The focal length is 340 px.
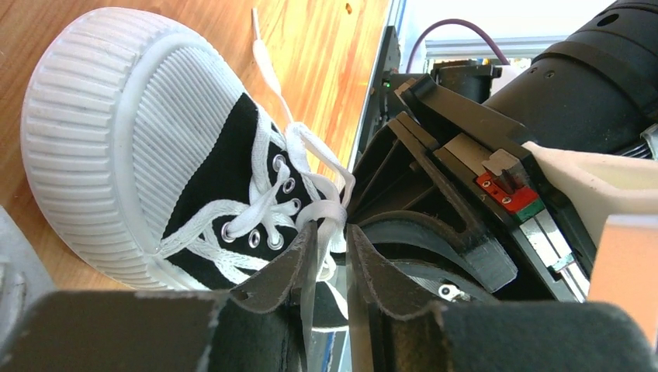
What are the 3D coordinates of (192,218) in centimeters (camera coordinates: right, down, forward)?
(-5.4, 1.1, 12.6)

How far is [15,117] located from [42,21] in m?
0.033

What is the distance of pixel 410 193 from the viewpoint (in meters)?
0.147

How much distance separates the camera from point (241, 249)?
0.488 ft

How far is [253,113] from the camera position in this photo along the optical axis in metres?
0.148

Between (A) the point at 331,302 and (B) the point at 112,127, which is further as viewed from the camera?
(A) the point at 331,302

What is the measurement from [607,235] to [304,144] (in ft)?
0.439

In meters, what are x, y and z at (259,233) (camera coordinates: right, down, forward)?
(-0.035, 0.021, 0.156)

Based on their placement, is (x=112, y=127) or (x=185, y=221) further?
(x=185, y=221)

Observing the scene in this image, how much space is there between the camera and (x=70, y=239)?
11.2 cm

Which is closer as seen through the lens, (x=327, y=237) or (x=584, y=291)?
(x=584, y=291)

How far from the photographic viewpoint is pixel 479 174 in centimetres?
10.0

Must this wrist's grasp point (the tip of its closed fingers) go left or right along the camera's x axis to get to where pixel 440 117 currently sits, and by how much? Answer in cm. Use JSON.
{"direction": "right", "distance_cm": 4.3}

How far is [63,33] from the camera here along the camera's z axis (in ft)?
0.320

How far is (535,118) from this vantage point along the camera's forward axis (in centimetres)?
11.0

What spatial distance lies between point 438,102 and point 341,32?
0.762 ft

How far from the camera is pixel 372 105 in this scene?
43.4 cm

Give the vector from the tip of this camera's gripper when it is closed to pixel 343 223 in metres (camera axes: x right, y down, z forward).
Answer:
(0.005, -0.001, 0.016)

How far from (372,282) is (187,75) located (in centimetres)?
9.1

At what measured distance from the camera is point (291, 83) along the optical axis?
0.255 m

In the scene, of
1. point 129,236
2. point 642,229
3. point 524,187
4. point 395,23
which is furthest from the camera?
point 395,23

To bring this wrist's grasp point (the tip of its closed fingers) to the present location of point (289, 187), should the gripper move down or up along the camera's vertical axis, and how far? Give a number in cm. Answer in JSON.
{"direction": "up", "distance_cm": 1.8}

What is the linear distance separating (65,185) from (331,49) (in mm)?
265

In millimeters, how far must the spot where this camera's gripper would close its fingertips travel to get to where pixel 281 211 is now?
30

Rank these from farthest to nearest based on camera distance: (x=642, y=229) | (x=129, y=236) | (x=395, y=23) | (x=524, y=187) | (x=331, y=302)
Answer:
(x=395, y=23), (x=331, y=302), (x=129, y=236), (x=524, y=187), (x=642, y=229)

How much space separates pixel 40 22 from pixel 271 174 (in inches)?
3.75

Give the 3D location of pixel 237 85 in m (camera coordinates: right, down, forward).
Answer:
(-0.041, -0.043, 0.139)
